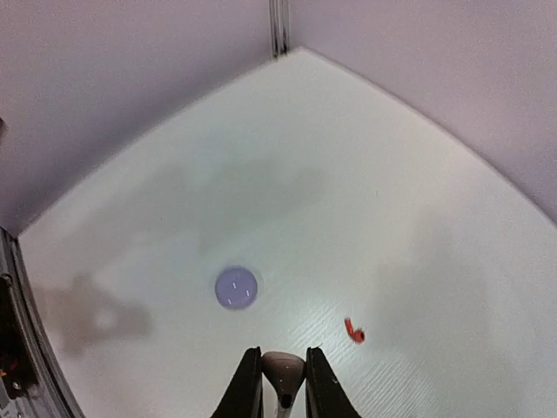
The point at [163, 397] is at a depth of 27 centimeters.
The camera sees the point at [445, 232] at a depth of 36 centimeters.
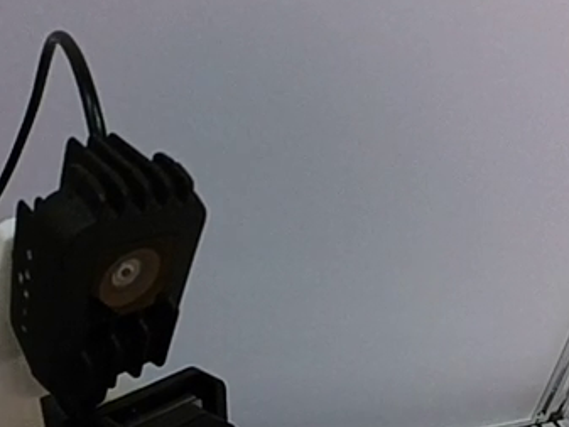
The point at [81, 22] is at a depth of 41 centimeters.
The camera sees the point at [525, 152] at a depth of 55 centimeters.
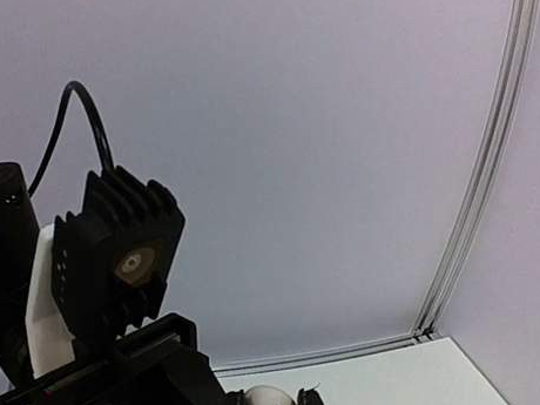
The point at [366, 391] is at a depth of 57 centimeters.
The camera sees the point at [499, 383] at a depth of 57 centimeters.
